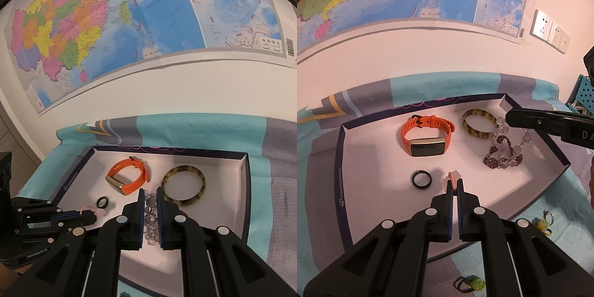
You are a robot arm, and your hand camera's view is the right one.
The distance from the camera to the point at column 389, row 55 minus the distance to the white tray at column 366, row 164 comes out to 3.5 cm.
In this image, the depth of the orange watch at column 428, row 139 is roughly 15.9 cm.
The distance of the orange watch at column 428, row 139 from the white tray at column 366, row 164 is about 8.6 cm.
